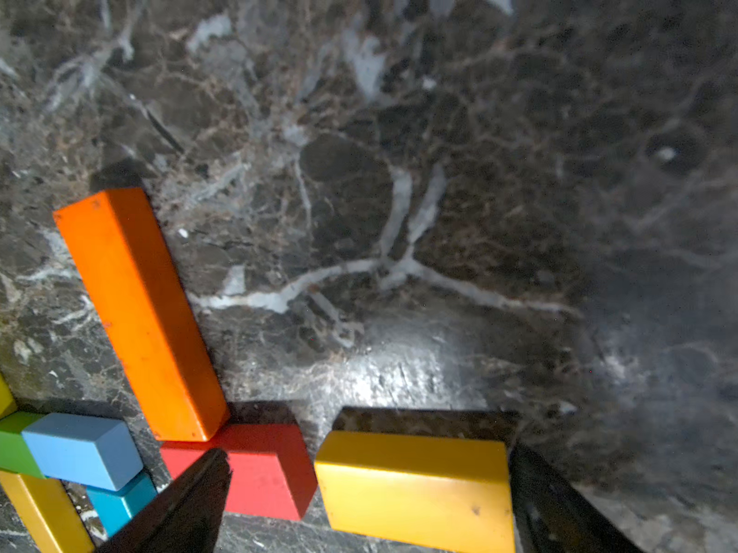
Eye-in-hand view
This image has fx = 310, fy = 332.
Estimate the distance from the camera to the point at (79, 367).
(1) 230 millimeters
(2) 158 millimeters
(3) 108 millimeters
(2) 158 millimeters
Which is nearer to us in this shot, the point at (301, 281) or the point at (694, 300)?
(1) the point at (301, 281)
(2) the point at (694, 300)
(2) the point at (694, 300)
In terms of depth, which comes first from the camera: the point at (380, 270) or the point at (484, 84)?
(1) the point at (380, 270)
(2) the point at (484, 84)
(2) the point at (484, 84)
I need to know: is the point at (381, 136) over 50 millimeters from the camera?
(1) No
(2) Yes
(2) Yes
Tell me how far into the scene the point at (588, 376) sits, measured from the camera.
(1) 251 millimeters
(2) 144 millimeters
(3) 82 millimeters
(3) 82 millimeters
